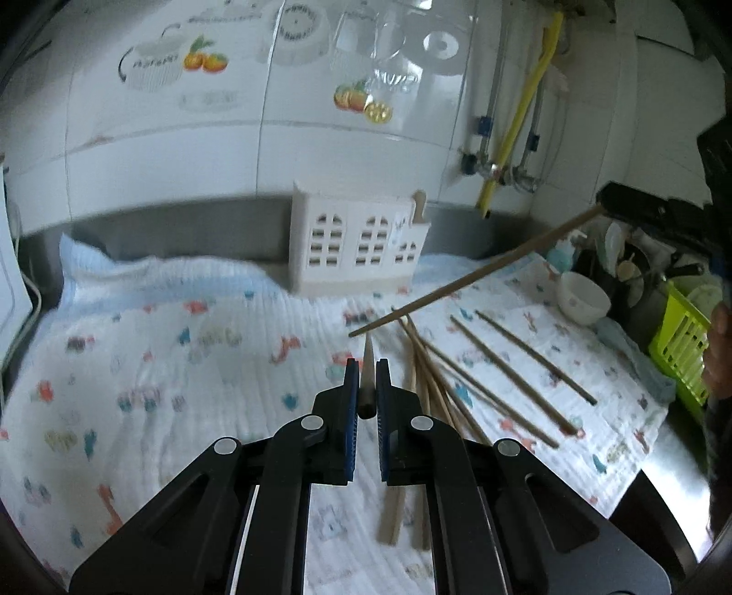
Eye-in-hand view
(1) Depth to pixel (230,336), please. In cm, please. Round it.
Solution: Maybe 28 cm.
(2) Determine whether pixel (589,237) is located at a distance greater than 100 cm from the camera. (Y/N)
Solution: N
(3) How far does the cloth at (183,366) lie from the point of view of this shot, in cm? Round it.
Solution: Close to 23 cm.
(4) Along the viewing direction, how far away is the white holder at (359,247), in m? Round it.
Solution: 0.36 m.
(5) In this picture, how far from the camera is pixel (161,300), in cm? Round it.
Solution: Looks like 30 cm.
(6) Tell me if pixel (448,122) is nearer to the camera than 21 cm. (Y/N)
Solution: N
